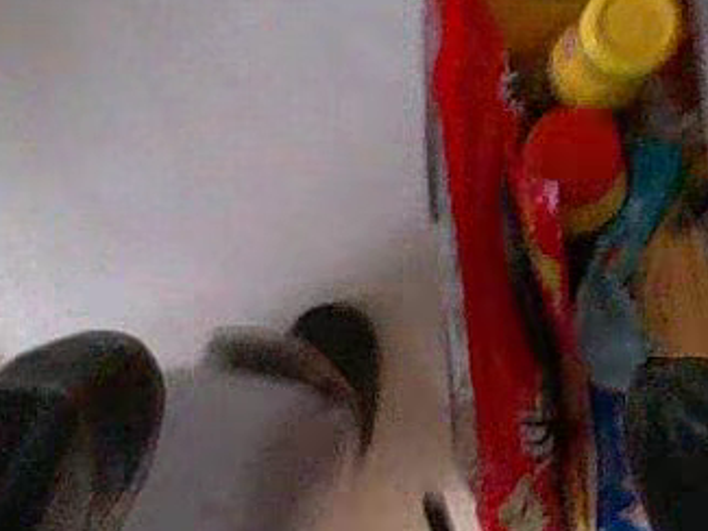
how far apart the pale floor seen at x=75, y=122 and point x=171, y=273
0.126 m
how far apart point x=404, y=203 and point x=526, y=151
0.222 m
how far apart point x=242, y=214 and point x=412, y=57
0.158 m
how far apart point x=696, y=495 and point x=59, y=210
0.599 m
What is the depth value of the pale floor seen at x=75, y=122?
0.624 m
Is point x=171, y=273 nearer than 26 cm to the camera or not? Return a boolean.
false
